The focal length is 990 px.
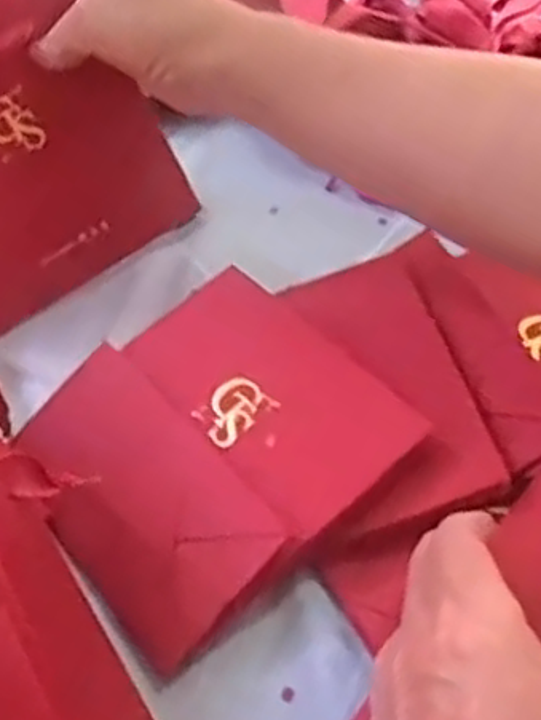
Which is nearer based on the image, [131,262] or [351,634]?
[351,634]

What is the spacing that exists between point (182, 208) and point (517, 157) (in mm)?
218

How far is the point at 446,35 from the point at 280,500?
0.31 meters

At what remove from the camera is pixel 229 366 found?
0.44 meters

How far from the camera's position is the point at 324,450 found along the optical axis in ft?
1.31

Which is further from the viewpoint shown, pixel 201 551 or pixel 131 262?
pixel 131 262

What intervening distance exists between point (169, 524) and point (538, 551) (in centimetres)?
14.1

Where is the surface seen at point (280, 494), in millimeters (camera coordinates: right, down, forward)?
(4, 52, 388)

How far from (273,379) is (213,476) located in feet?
0.18

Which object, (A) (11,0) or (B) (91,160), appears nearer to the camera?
(A) (11,0)

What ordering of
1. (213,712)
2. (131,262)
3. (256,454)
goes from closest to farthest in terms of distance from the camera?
(213,712) → (256,454) → (131,262)

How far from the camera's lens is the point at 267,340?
44.2cm

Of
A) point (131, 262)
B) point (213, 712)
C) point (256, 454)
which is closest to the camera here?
point (213, 712)

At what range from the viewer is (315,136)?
42.4 centimetres

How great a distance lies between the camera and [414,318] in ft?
1.47

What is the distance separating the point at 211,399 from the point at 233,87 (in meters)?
0.14

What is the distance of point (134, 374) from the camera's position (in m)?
0.43

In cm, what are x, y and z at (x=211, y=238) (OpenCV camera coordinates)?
(-3.3, -6.7, 54.5)

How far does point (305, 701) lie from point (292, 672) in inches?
0.45

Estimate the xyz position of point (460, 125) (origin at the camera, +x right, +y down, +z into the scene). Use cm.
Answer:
(7.4, -9.2, 38.3)

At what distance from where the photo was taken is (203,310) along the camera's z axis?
464 millimetres

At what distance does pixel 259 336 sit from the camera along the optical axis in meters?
0.45

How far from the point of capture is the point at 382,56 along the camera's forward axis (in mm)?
397
